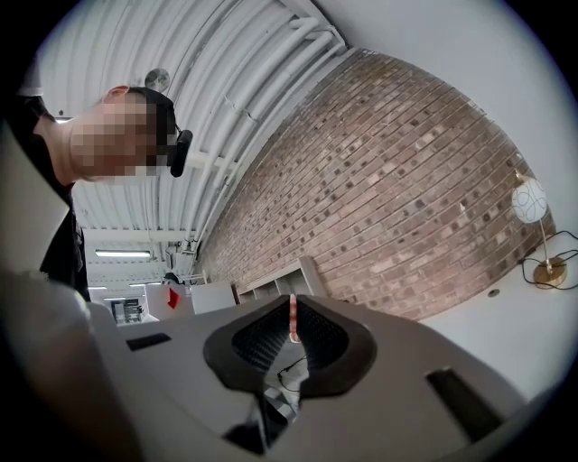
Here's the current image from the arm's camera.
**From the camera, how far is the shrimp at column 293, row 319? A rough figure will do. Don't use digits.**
ninety-eight millimetres

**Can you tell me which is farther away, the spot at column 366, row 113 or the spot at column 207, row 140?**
the spot at column 207, row 140

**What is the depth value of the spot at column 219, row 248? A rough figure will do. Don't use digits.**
two thousand sixty-three millimetres

